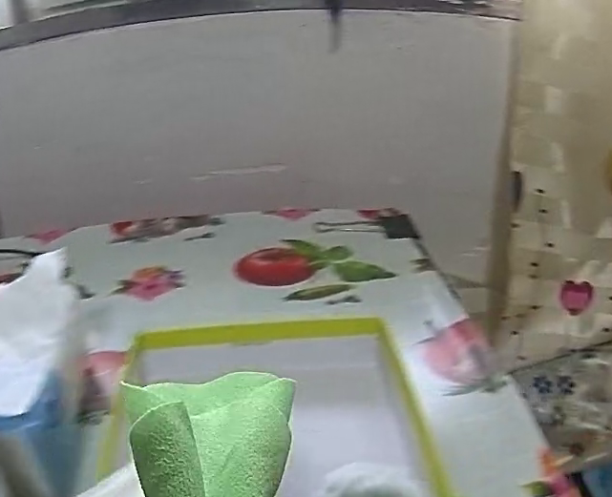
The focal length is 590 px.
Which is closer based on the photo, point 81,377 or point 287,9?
point 81,377

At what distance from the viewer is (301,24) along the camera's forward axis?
2.000 ft

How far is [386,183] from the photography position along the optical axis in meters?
0.687

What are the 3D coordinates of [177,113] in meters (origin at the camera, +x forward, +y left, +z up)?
(0.644, 0.139, 0.157)

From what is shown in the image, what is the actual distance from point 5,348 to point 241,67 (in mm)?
440

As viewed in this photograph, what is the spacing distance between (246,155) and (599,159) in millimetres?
389

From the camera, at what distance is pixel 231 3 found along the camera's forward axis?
599mm

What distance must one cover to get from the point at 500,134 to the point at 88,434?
56.0 centimetres

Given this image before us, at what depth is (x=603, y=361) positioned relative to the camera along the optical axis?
610 millimetres

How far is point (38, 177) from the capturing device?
66.3cm

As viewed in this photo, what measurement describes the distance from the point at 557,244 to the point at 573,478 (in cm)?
29.3

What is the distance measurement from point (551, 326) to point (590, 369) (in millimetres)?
69

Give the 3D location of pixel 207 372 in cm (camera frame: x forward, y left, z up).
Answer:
(34.4, 5.9, -7.4)

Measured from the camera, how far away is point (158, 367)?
340 mm

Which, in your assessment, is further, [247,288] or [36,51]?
[36,51]

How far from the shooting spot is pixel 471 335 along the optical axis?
386mm

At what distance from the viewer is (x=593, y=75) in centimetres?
53.9

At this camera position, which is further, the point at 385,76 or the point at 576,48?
the point at 385,76

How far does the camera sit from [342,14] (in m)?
0.606

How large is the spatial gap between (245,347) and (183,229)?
239 mm

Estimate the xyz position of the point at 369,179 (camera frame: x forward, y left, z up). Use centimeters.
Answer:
(68.3, -7.5, 8.1)

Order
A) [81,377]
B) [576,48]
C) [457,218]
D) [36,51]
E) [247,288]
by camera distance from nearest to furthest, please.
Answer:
[81,377]
[247,288]
[576,48]
[36,51]
[457,218]

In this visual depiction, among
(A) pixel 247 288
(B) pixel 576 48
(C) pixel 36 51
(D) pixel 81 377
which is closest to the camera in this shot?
(D) pixel 81 377
